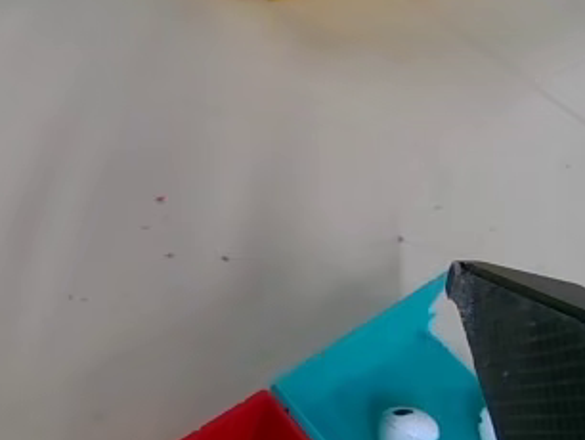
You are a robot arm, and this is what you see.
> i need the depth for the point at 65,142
roughly 29.7 cm
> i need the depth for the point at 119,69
roughly 33.0 cm
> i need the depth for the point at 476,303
roughly 10.3 cm
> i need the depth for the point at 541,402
roughly 8.7 cm
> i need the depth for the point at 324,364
roughly 21.9 cm
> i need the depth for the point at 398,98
roughly 34.9 cm
